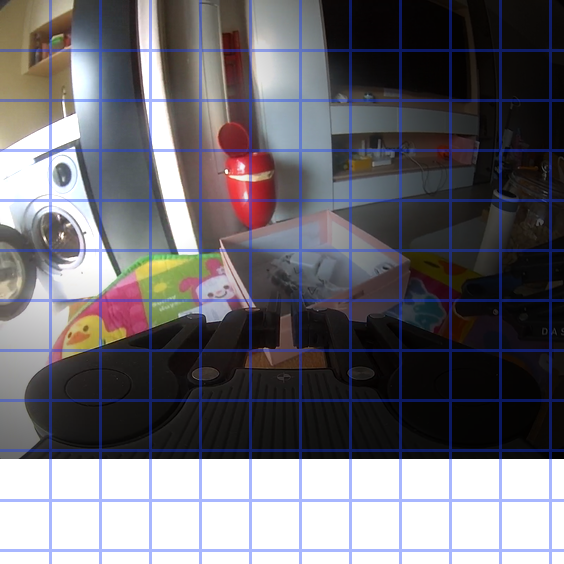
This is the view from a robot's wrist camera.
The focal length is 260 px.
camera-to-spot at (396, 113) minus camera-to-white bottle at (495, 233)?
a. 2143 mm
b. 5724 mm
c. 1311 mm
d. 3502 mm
c.
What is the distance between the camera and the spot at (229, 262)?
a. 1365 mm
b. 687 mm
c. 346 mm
c.
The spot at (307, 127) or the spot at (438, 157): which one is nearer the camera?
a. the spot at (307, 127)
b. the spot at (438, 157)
a.
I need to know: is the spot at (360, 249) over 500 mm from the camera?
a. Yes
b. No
b.
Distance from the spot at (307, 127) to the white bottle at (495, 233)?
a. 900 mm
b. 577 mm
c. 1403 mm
c.
